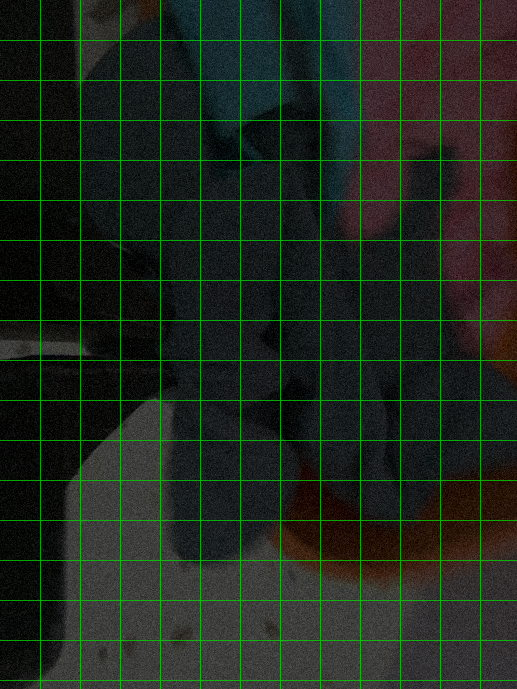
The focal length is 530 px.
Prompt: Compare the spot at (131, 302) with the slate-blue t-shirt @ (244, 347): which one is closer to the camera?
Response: spot at (131, 302)

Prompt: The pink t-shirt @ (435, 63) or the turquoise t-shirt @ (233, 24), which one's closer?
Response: turquoise t-shirt

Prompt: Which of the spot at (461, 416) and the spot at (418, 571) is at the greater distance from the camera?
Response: spot at (461, 416)

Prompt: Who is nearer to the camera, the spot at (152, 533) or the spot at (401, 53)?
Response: spot at (401, 53)

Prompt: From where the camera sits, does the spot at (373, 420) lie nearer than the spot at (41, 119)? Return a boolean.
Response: False

